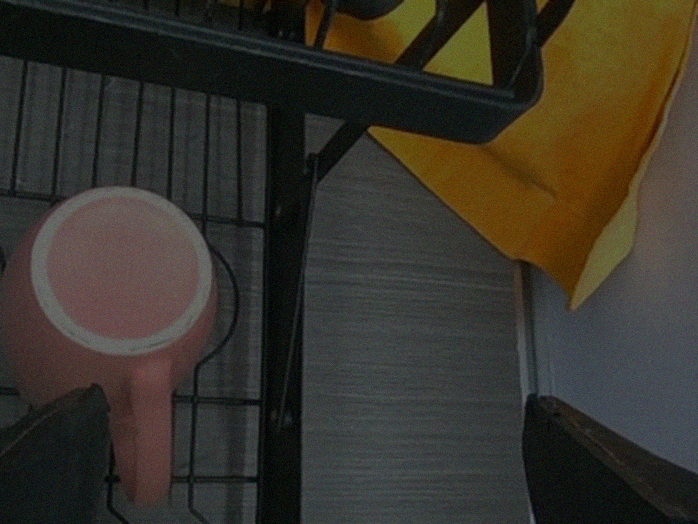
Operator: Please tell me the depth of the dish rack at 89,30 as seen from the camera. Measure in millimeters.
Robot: 135
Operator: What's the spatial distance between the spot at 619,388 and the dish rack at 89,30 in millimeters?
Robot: 388
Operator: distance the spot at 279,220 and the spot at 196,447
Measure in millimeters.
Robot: 115
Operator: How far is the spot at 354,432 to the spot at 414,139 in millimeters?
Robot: 169
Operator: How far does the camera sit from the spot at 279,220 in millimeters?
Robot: 366
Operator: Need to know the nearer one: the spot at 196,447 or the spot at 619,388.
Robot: spot at 196,447
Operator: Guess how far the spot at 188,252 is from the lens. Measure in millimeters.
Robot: 258
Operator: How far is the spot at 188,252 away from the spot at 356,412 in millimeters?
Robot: 174
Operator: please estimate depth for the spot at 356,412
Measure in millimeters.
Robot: 401
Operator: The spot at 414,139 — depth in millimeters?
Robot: 448
